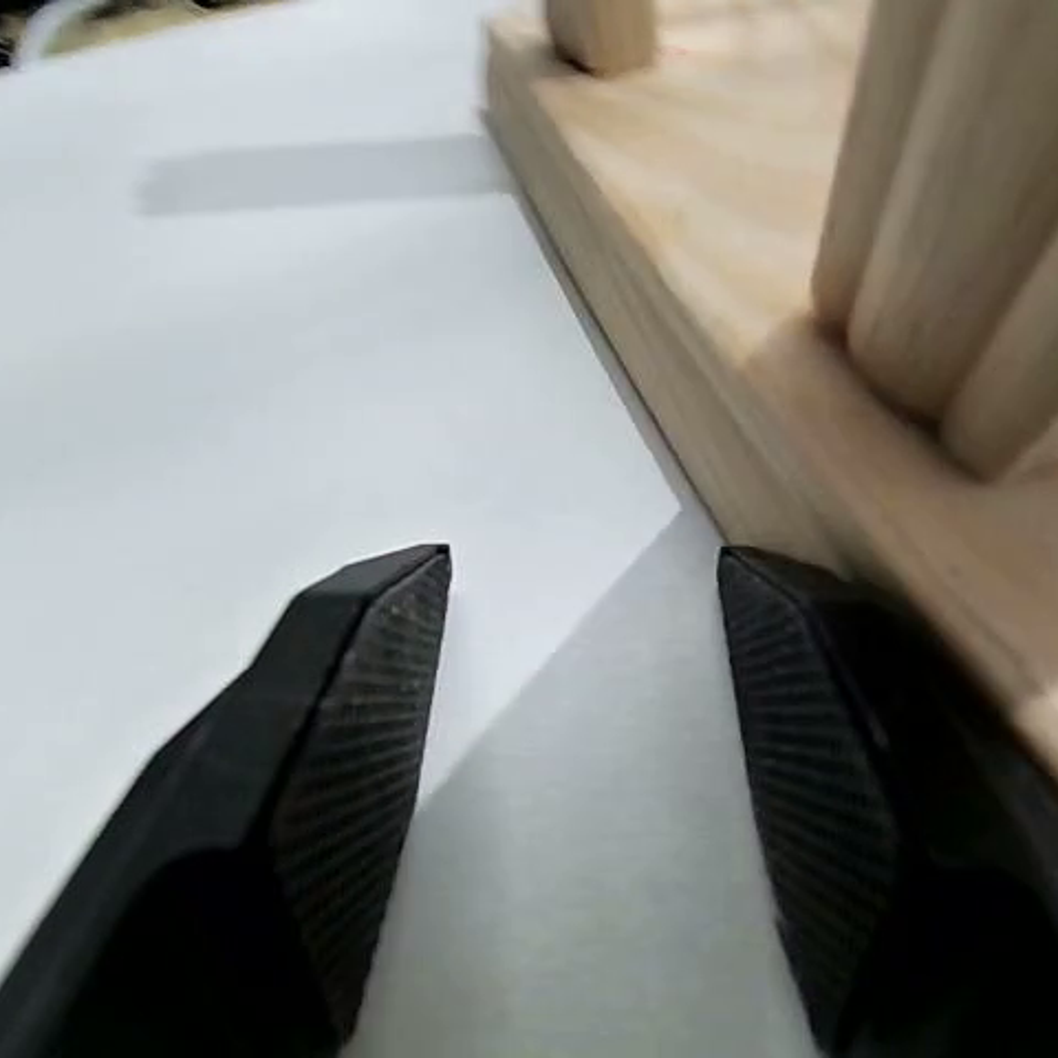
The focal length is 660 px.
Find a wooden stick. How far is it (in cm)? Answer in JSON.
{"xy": [602, 34], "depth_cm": 14.3}
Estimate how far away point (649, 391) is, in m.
0.125
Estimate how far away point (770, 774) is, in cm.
7.6
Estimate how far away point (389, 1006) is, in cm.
7.5
